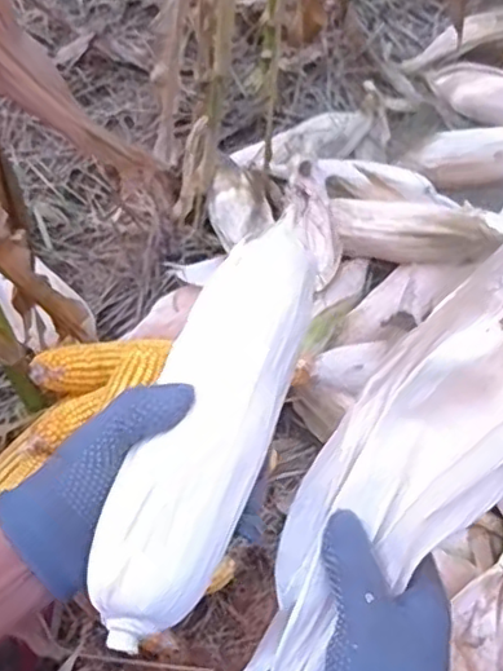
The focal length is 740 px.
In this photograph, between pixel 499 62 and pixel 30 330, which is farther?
pixel 499 62

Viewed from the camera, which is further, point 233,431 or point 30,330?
point 30,330

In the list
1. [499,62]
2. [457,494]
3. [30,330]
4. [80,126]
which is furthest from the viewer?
[499,62]

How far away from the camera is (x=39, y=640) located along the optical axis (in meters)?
0.691

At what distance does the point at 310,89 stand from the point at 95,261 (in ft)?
1.383

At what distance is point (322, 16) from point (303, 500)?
0.989m

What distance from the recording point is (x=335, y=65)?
1.197 metres

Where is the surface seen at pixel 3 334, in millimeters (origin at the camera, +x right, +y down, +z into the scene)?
(-241, 0, 722)

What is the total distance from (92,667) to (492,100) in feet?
3.130

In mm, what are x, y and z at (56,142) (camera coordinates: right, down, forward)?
(-288, -281, 1125)

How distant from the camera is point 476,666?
69.8 centimetres

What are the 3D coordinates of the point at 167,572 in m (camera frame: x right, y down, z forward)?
(-0.038, 0.106, 0.324)

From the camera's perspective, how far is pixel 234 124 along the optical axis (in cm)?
115.7

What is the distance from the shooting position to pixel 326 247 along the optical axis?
936mm

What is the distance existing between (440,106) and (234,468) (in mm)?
998

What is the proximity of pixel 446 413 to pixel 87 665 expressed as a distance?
52.8 cm

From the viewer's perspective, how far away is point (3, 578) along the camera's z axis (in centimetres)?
35.4

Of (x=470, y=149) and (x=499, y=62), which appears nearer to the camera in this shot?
(x=470, y=149)

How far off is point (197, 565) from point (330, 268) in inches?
25.41

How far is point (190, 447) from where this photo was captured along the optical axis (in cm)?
34.0

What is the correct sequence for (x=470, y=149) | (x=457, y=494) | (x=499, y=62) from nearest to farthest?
(x=457, y=494), (x=470, y=149), (x=499, y=62)

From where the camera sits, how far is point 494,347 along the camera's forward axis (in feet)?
1.086

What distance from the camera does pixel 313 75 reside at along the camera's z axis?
1.179 m
